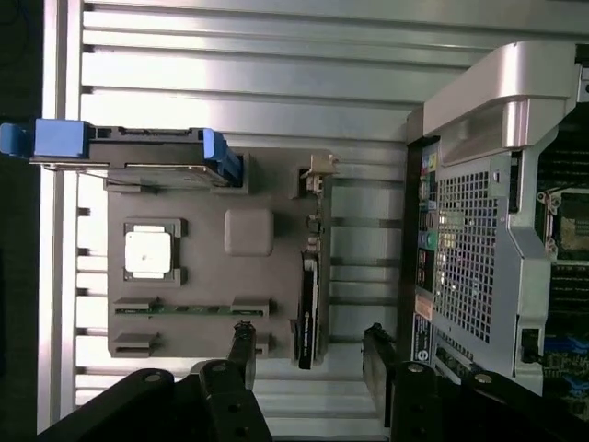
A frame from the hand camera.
Prompt: Which is nearer to the camera, would you say: the spot at (99,52) or the gpu near (310,295)?
Options: the gpu near (310,295) | the spot at (99,52)
Response: the gpu near (310,295)

Prompt: How far back from the lens is the spot at (56,157)?
Options: 19.8 centimeters | 12.2 centimeters | 7.5 centimeters | 32.0 centimeters
Response: 19.8 centimeters

Prompt: I want to know how far the spot at (268,34) is from the camera.
Options: 201.4 centimeters | 63.6 centimeters | 113.2 centimeters | 35.7 centimeters
Response: 35.7 centimeters

Prompt: what is distance between the spot at (99,52) and the spot at (56,157)
Options: 11.8 centimeters | 21.5 centimeters
Response: 21.5 centimeters

Prompt: How long would a straight line from the spot at (268,34) to the gpu near (310,295) be?
Options: 25.7 centimeters | 16.3 centimeters
Response: 25.7 centimeters

Prompt: Give me the depth of the spot at (301,134).
Options: 8.9 centimeters | 36.2 centimeters | 72.9 centimeters | 18.0 centimeters
Response: 36.2 centimeters

Prompt: How far is the spot at (425,34) from where the picture was taken?
Options: 36.1 centimeters | 24.1 centimeters
Response: 36.1 centimeters

Prompt: How far is the spot at (42,328) away from the spot at (92,336)?
Options: 2.7 centimeters | 5.0 centimeters
Response: 5.0 centimeters

